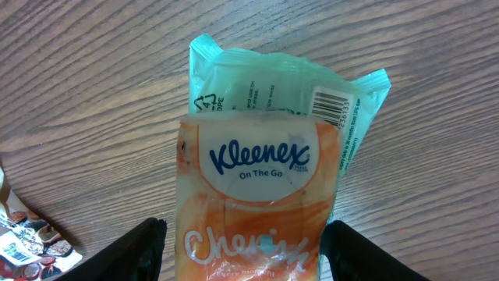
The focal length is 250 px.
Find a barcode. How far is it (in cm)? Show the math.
Position in the image: (331, 104)
Edge pixels: (312, 103), (348, 112)
Size in pixels = √((348 − 312)² + (112 − 103)²) = 37 px
True size ≈ 1.4 cm
Distance from the camera = focal length × true size / size in pixels = 250 × 1.4 / 37 = 9.5 cm
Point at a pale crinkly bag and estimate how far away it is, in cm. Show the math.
Position in the image: (259, 156)
Edge pixels: (176, 195), (333, 197)
Size in pixels = √((333 − 176)² + (197 − 195)²) = 157 px
True size ≈ 5.2 cm
Distance from the camera = focal length × true size / size in pixels = 250 × 5.2 / 157 = 8.3 cm
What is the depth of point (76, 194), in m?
0.25
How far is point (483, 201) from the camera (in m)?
0.21
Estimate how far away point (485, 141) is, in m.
0.19
